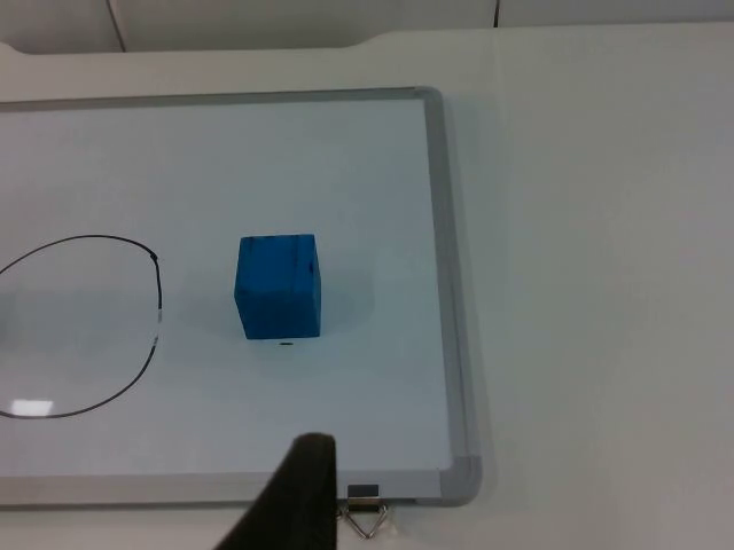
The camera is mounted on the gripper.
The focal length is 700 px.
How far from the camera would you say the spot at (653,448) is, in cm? Approximately 40.5 cm
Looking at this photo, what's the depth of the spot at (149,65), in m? Approximately 0.692 m
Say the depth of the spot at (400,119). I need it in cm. Approximately 60.6 cm
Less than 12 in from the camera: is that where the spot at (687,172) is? No
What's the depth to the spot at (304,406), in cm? Approximately 43.0 cm
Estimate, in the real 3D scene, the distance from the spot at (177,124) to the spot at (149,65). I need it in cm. Approximately 11.4 cm
